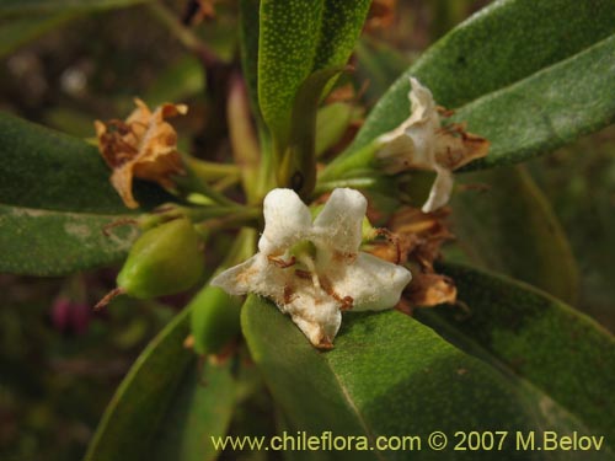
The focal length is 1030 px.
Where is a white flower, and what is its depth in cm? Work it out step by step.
Location: (315, 263)
Opposite edges: (258, 246), (401, 290)
Apparent span = sqrt((401 - 258)**2 + (290 - 246)**2) = 150 px
Physical span ~ 1.0 cm
Distance = focal length * physical span / apparent span = 1030 * 1.0 / 150 = 6.9 cm
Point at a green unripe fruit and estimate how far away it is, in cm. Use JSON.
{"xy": [162, 261], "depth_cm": 7.3}
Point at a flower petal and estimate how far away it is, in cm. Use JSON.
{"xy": [372, 283], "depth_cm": 7.0}
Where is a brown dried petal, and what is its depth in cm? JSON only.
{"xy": [140, 148], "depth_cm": 8.1}
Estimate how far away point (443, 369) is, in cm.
6.4
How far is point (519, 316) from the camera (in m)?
0.09
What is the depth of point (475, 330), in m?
0.09
